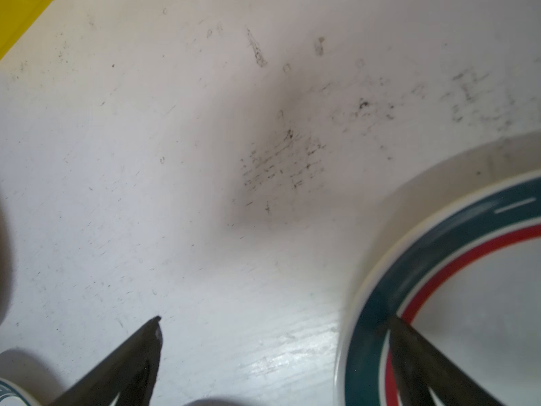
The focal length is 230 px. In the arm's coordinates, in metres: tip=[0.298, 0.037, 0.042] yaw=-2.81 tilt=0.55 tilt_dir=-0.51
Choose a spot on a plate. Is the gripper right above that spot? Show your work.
Plate: pixel (490, 278)
Spot straight below the gripper: (295, 296)
Error right in the image ≈ 0.082 m
Error up in the image ≈ 0.020 m
Image right, in the arm's axes = (cos(yaw), sin(yaw)) = (cos(-2.81), sin(-2.81)) = (-0.946, -0.326)
Image up, in the arm's axes = (-sin(yaw), cos(yaw)) = (0.326, -0.946)
Move = error right × image right + error up × image up = 0.082 × (-0.946, -0.326) + 0.020 × (0.326, -0.946) = (-0.071, -0.046) m
Target = tip + move = (0.298, 0.037) + (-0.071, -0.046) = (0.227, -0.009) m
Length of the move = √((-0.071)² + (-0.046)²) = 0.085 m
Lined up (within 0.02 m)? 0.085 ≥ 0.02, so no
